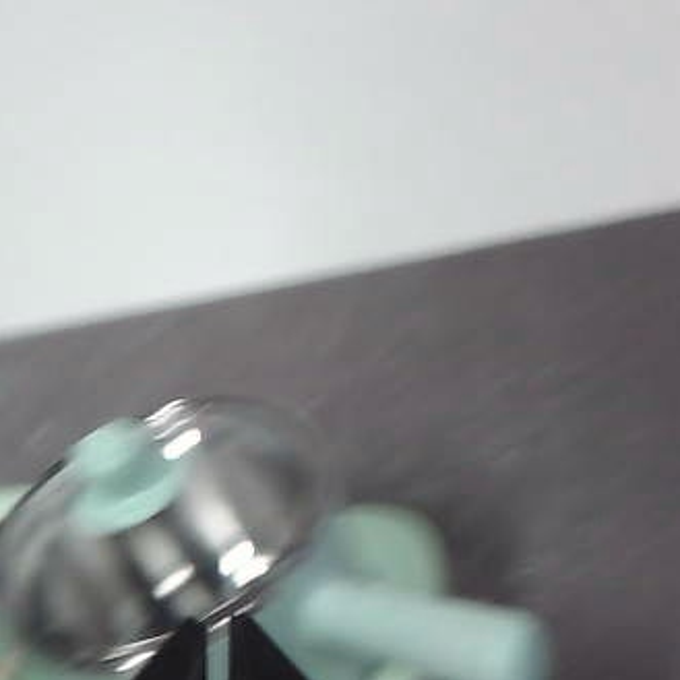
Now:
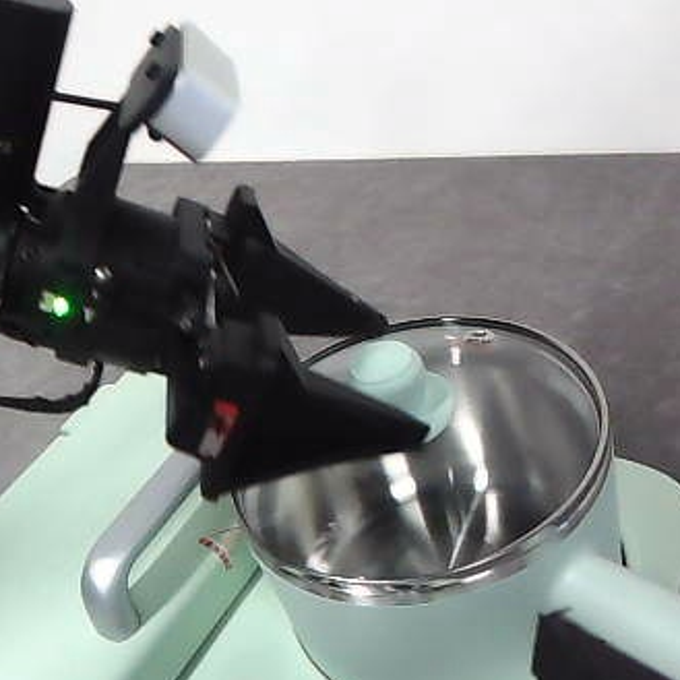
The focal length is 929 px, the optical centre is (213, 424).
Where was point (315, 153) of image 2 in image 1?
[55, 316]
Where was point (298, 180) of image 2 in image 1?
[43, 342]
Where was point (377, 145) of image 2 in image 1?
[110, 300]
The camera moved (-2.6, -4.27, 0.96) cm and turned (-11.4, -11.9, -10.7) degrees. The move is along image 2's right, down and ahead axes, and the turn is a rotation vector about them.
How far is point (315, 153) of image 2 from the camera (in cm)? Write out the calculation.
In image 1: (55, 316)
Lens distortion: small
With the camera's turn undone = (55, 316) rotated by (11.4, 11.9, 10.7) degrees = (288, 114)
Parallax in y = 114 - 153 = -39 px
Pixels from centre = 114 - 424 = -310 px
Depth = (focal length × move down - pixels from centre × move ahead) / parallax = (929 × (-4.27) - (-310) × 0.96) / (-39) = (-3966.83 - (-297.6)) / (-39) = -3669.23 / (-39) = 94.1 cm
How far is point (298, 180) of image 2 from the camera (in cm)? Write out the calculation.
In image 1: (43, 342)
Lens distortion: small
With the camera's turn undone = (43, 342) rotated by (11.4, 11.9, 10.7) degrees = (271, 140)
Parallax in y = 140 - 180 = -40 px
Pixels from centre = 140 - 424 = -284 px
Depth = (focal length × move down - pixels from centre × move ahead) / parallax = (929 × (-4.27) - (-284) × 0.96) / (-40) = (-3966.83 - (-272.64)) / (-40) = -3694.19 / (-40) = 92.4 cm
